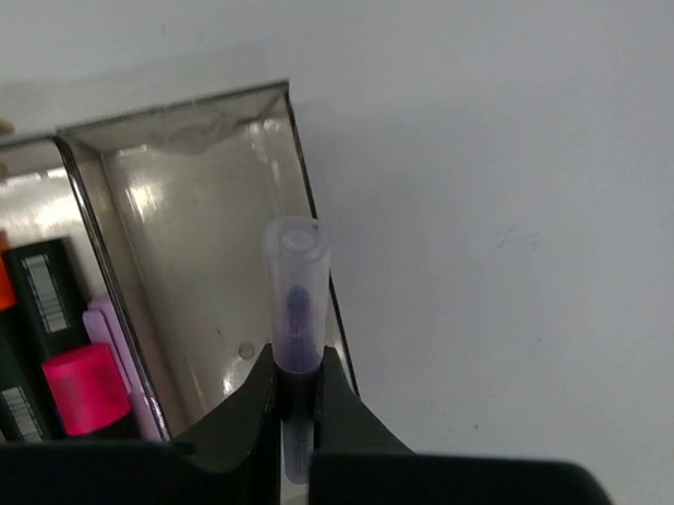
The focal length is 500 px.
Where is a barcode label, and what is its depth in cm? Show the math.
Pixel: (52, 313)
Edge pixels: (33, 257), (58, 331)
Apparent size = sqrt((58 - 33)^2 + (331 - 257)^2) = 78 px
True size: about 3.3 cm
Depth = focal length * true size / apparent size = 500 * 3.3 / 78 = 21.2 cm
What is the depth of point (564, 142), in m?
0.274
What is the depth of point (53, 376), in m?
0.198
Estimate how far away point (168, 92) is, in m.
0.221
